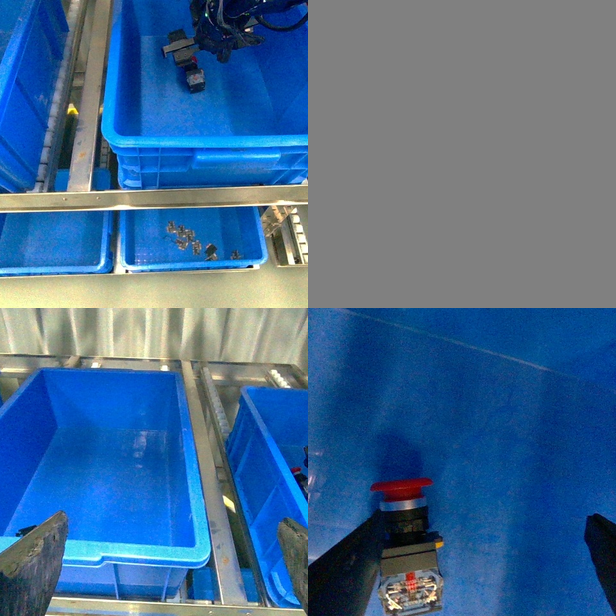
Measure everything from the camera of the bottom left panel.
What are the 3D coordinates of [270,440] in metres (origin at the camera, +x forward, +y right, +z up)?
(0.449, 0.202, 0.037)

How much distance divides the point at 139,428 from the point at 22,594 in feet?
2.256

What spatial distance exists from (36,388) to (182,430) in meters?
0.374

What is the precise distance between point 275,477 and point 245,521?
11.7 cm

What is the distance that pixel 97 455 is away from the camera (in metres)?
0.652

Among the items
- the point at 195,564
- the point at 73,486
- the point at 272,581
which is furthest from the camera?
the point at 73,486

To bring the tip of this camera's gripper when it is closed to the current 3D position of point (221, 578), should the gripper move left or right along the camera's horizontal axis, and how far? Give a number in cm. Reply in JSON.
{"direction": "right", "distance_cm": 8.9}

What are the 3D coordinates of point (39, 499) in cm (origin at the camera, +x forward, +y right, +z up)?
(52.3, -23.8, -7.9)

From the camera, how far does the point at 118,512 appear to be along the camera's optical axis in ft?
1.685

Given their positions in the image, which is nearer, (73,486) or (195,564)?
(195,564)

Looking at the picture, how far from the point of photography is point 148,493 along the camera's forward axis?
21.97 inches

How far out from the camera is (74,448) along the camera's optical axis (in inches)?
26.25

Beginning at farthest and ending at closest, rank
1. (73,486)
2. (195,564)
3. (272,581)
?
(73,486) → (272,581) → (195,564)

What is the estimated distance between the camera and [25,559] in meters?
0.070

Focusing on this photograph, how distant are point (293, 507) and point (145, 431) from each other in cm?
47.4

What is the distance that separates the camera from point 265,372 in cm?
100.3

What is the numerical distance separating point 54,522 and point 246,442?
50.6 centimetres

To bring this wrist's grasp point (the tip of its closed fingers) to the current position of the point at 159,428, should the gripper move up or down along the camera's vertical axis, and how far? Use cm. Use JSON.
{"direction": "up", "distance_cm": 12.0}

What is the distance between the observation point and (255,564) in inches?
16.44

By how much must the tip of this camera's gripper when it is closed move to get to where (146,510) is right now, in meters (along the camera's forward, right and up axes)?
(0.419, -0.021, -0.076)

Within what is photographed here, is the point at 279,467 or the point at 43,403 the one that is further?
the point at 43,403

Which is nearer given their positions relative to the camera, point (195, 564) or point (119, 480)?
point (195, 564)

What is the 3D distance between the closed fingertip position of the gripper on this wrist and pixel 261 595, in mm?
369

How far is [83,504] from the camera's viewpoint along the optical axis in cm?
52.5

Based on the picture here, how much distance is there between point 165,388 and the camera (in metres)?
0.682

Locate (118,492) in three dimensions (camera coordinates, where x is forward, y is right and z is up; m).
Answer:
(0.556, -0.078, -0.065)

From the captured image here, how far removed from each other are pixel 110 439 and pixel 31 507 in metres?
0.281
